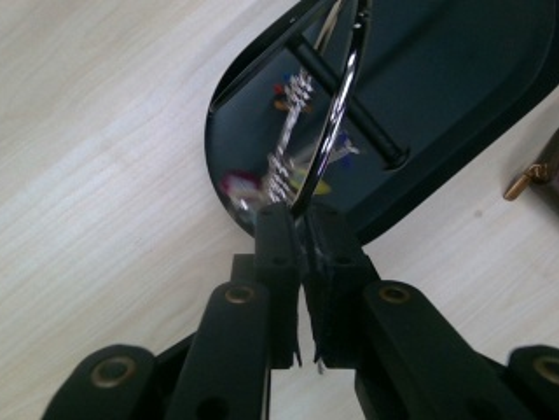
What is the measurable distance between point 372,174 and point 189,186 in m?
0.135

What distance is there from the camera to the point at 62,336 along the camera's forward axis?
26.3 centimetres

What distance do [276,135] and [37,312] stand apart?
0.211 m

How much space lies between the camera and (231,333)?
0.061 meters

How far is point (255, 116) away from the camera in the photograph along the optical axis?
0.265m

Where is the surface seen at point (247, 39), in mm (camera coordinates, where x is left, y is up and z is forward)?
(22, 117, 258)

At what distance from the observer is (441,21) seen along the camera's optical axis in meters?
0.277

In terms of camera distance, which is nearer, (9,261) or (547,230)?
(9,261)

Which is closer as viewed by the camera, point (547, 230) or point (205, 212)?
point (205, 212)

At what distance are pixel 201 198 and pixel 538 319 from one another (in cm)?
29.5

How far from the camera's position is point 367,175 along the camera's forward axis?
0.285 metres

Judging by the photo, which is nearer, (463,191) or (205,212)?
(205,212)

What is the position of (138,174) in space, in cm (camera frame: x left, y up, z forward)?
(9.7, 2.5, 25.8)

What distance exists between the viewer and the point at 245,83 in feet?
0.853

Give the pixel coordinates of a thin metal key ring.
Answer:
[338,105]

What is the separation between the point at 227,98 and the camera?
0.852ft

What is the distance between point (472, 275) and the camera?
1.019 ft

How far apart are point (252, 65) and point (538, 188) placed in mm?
231
